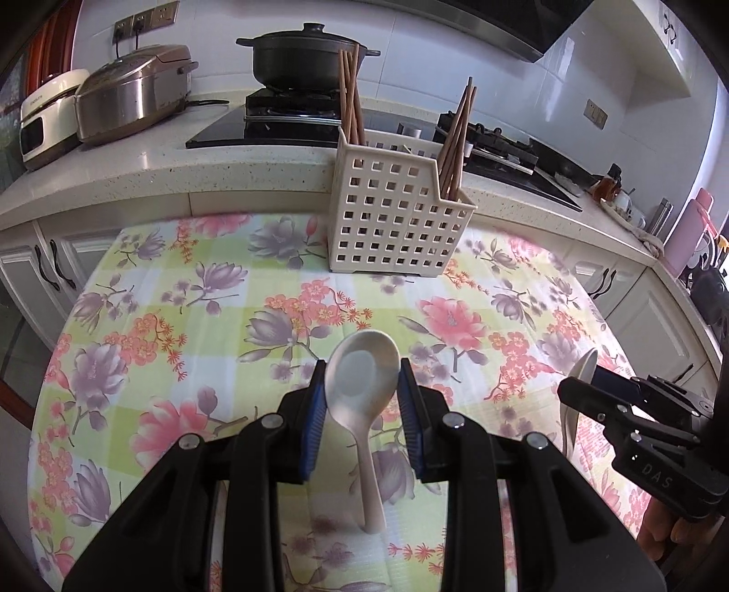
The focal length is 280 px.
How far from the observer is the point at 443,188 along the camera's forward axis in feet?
0.986

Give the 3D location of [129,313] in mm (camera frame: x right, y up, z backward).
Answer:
(-247, -15, -221)

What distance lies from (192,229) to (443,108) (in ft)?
2.824

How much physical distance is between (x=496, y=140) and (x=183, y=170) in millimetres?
609

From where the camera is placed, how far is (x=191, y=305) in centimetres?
24.8

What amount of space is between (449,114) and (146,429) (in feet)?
2.762

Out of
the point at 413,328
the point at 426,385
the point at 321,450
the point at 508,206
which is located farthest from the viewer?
the point at 508,206

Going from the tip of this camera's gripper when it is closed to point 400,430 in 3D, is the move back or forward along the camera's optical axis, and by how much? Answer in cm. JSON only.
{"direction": "forward", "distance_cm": 7.4}

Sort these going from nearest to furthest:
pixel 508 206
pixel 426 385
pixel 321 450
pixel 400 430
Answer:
pixel 321 450
pixel 400 430
pixel 426 385
pixel 508 206

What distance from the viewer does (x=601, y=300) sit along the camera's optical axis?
2.297 feet

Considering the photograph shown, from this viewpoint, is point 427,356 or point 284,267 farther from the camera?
point 284,267

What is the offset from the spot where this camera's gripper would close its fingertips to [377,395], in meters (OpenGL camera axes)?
(0.007, -0.008, 0.010)

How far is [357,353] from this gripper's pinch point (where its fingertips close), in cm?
1.3

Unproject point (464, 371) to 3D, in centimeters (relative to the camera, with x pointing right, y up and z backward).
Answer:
(9.9, -7.0, -25.5)

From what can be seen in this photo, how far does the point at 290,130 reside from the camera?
0.383 metres

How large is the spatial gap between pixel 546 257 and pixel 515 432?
39.4cm

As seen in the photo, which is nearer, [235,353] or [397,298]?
[235,353]

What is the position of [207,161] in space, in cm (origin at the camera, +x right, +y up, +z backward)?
(-18.6, 16.5, -26.9)

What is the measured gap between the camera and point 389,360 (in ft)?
0.399

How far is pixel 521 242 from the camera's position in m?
0.451

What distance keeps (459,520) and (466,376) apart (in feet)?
0.734

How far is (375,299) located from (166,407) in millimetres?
231

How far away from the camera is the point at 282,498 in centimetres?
15.2

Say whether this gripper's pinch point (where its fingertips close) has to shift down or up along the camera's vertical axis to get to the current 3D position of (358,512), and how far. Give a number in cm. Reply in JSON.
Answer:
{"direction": "down", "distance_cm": 11.2}

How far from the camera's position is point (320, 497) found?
0.158m

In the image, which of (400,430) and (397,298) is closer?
(400,430)

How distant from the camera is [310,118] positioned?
1.425 ft
